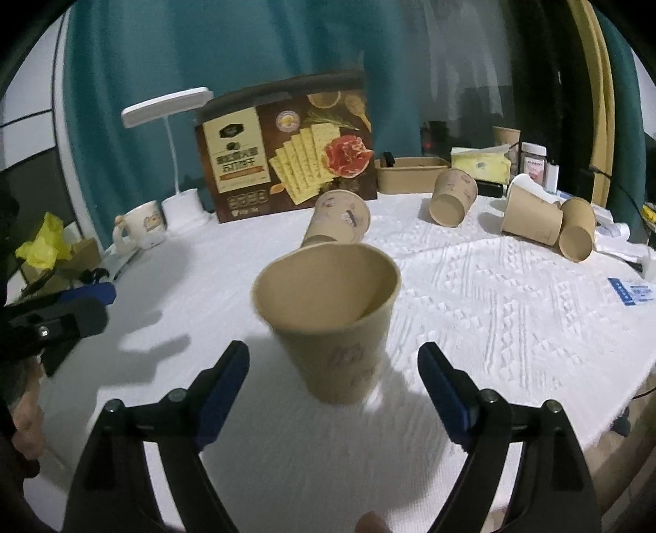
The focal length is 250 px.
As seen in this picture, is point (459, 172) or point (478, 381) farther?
point (459, 172)

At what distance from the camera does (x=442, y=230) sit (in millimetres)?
331

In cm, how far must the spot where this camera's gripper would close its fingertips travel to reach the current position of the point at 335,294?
4.1

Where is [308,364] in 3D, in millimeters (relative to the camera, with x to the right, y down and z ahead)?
(-12, 45, 120)

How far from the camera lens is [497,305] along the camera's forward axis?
19.5 centimetres

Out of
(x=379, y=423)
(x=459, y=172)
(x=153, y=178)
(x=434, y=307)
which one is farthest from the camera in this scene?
(x=153, y=178)

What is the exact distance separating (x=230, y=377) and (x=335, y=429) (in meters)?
0.082

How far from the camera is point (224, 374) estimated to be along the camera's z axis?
0.088m

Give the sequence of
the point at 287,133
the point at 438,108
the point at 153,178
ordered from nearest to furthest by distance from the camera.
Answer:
1. the point at 287,133
2. the point at 153,178
3. the point at 438,108

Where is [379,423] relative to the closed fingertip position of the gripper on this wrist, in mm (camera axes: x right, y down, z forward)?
(29, 56, 5)

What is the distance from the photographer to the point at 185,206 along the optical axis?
19.45 inches

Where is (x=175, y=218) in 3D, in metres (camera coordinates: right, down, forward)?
(-0.359, -0.130, 0.489)

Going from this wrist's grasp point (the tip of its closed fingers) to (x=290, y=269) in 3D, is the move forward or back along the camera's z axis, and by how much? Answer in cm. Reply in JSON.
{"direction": "forward", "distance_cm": 2.1}

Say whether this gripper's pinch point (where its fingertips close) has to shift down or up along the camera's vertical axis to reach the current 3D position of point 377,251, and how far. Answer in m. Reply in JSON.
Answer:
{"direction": "up", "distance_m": 0.049}

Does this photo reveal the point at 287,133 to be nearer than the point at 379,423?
No

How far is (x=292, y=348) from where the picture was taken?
4.47 inches

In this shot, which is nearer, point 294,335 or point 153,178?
point 294,335

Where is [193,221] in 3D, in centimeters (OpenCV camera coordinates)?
(-31.3, -12.0, 50.0)

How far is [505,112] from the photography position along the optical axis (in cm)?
75.4

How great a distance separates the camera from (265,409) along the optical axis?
0.496ft

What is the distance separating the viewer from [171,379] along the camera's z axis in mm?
173

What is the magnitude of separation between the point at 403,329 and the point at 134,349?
0.910 feet

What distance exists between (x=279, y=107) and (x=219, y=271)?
0.302m

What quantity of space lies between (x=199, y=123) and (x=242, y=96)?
102mm

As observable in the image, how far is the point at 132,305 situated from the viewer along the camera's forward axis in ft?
0.902

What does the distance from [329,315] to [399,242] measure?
185mm

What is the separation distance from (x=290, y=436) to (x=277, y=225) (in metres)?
0.356
